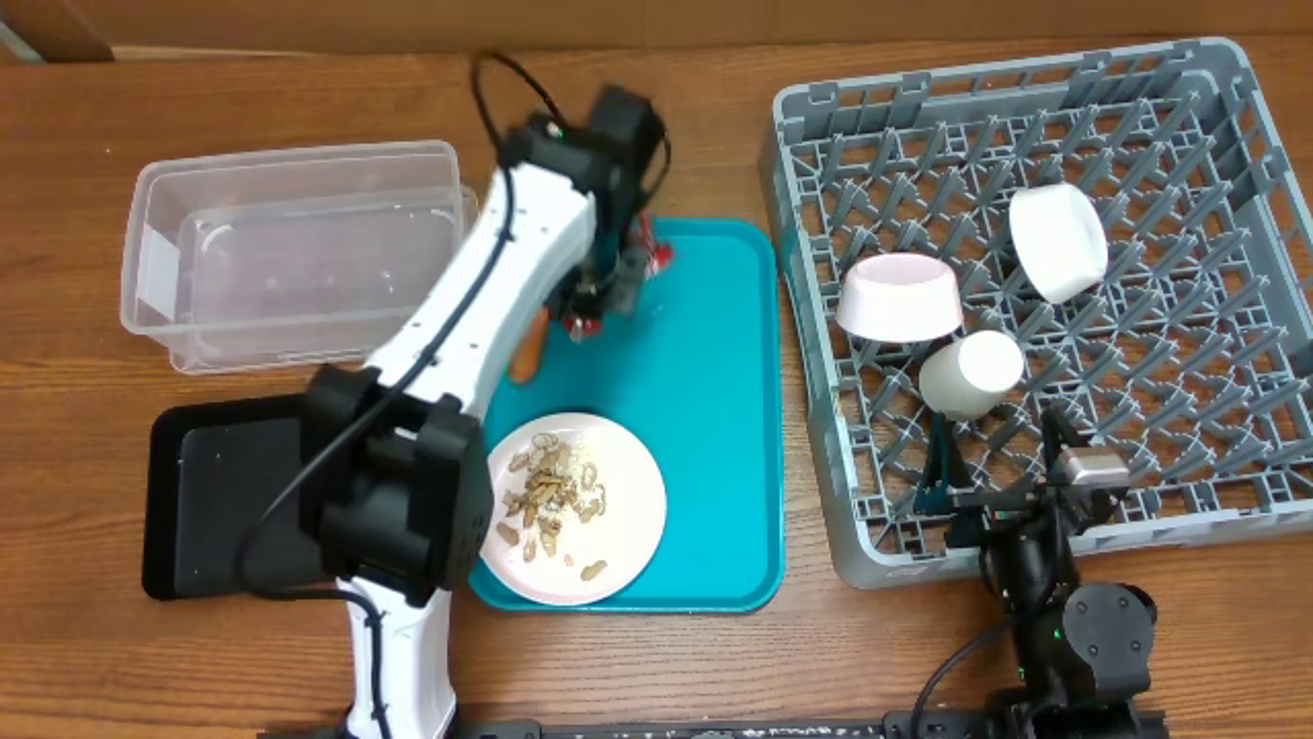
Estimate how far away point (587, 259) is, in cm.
68.8
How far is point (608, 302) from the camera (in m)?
0.761
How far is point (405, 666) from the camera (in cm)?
59.0
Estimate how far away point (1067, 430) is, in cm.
73.5
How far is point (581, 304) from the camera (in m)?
0.759
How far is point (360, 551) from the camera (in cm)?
52.0
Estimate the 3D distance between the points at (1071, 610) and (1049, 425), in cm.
20.4
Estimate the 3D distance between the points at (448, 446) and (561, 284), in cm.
29.5
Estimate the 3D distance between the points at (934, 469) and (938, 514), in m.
0.040
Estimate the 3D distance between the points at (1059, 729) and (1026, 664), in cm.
4.7
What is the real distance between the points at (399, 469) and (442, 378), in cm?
7.1
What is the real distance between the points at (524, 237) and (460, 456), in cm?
14.9
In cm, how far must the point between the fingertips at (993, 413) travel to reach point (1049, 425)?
4.9
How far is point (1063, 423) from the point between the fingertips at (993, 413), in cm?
5.3
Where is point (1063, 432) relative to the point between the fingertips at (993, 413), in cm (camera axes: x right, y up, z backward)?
5.1, -1.4, 1.3
